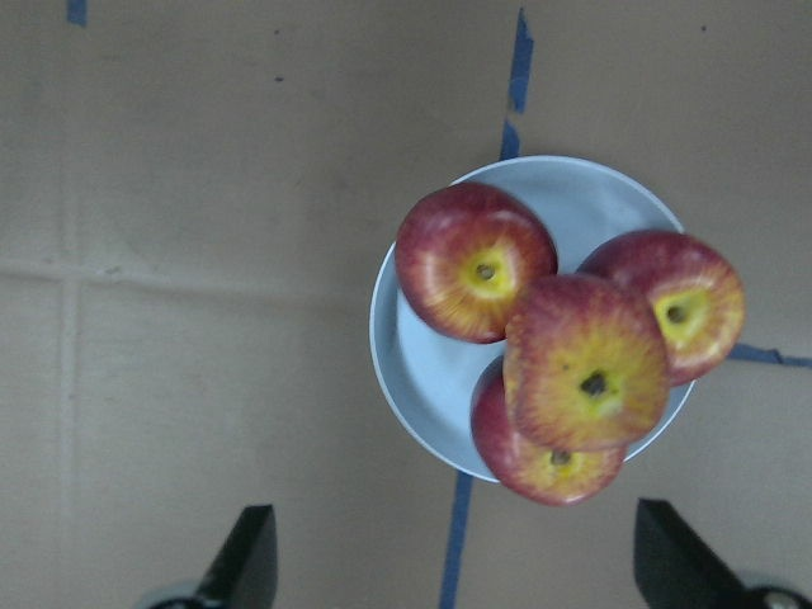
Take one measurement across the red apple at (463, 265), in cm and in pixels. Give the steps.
Physical size ≈ 6.9 cm
Endpoints: (421, 318), (515, 200)
Size in pixels = √((515 - 421)² + (318 - 200)²) = 151 px
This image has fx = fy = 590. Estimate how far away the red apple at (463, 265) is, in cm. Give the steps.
Distance = focal length × physical size / size in pixels = 590 × 6.9 / 151 = 27.0 cm
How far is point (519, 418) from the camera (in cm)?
22.4
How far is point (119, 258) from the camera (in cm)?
33.1
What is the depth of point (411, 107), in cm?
31.9
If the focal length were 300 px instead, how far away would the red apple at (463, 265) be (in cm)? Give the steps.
Distance = focal length × physical size / size in pixels = 300 × 6.9 / 151 = 13.7 cm
